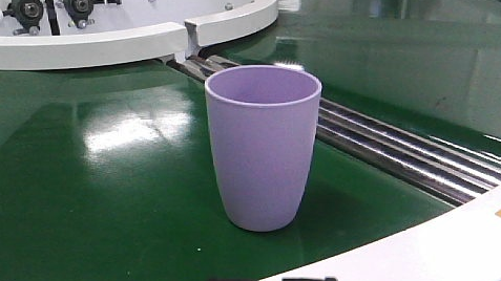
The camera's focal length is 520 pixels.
[INFO] the lilac cup seen at (263, 146) actual length (cm): 12
[INFO] the lilac cup seen at (263, 146) camera distance (cm): 33
[INFO] the lilac cup seen at (263, 146) - width (cm): 7
